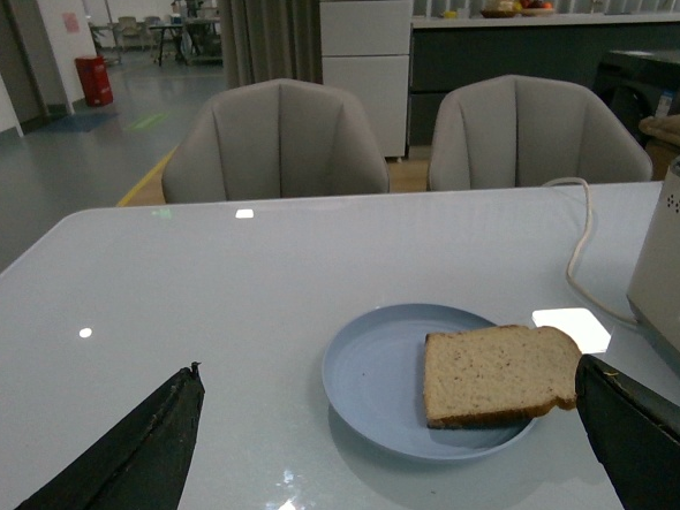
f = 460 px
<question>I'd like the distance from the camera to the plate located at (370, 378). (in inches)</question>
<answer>17.4 inches</answer>
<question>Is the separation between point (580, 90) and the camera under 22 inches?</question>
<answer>no</answer>
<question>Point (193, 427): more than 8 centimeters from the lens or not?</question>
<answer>yes</answer>
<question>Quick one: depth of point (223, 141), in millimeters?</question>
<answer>1015 millimeters</answer>
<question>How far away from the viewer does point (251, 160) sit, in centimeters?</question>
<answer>103.1 centimeters</answer>
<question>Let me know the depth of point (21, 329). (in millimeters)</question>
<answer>538 millimeters</answer>
